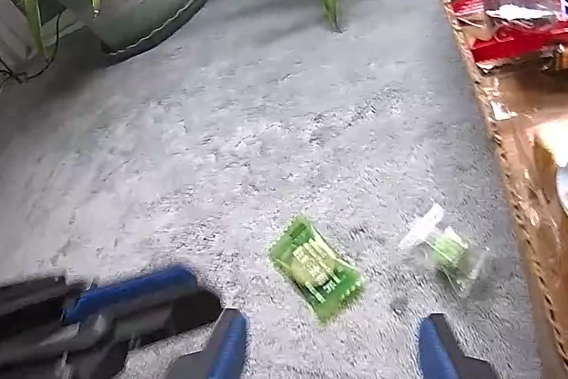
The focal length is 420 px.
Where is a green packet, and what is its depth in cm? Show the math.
Pixel: (316, 269)
Opposite edges: (294, 284), (335, 250)
Span in pixels = sqrt((335 - 294)^2 + (284 - 250)^2) = 53 px
Actual span ≈ 2.4 cm
Depth = focal length * actual span / span in pixels = 420 * 2.4 / 53 = 19.0 cm
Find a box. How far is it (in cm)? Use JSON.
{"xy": [516, 207], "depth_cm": 10.6}
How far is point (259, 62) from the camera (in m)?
0.286
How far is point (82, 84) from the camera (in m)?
0.403
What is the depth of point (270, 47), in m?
0.290
